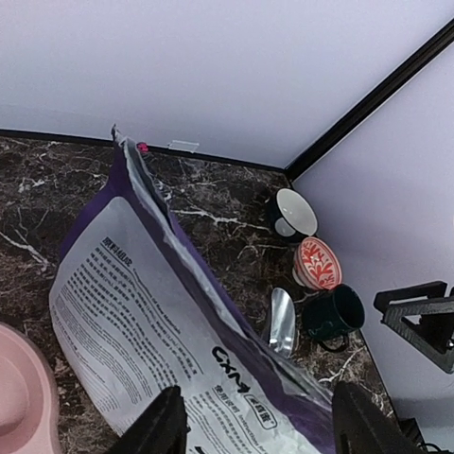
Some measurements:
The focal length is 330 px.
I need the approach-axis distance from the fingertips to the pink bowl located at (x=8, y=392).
Around 0.085 meters

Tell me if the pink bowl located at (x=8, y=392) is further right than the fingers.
Nope

